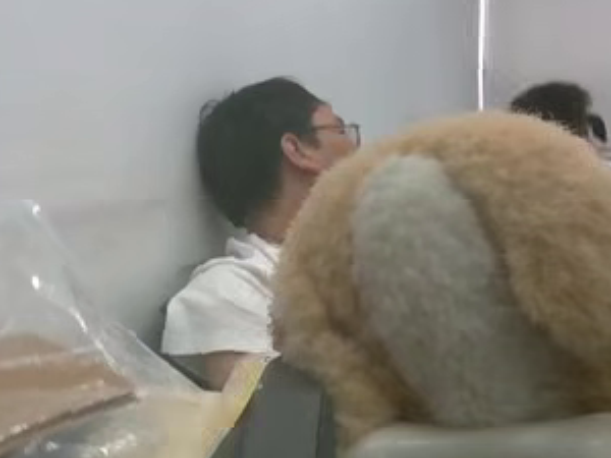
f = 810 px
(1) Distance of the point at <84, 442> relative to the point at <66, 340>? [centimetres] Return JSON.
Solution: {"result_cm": 15.1}
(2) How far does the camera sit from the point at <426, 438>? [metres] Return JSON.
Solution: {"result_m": 0.080}
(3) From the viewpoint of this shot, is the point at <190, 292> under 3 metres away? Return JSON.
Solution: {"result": true}
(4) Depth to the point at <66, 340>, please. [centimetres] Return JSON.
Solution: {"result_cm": 80.1}
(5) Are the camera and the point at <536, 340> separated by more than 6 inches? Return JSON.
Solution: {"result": false}
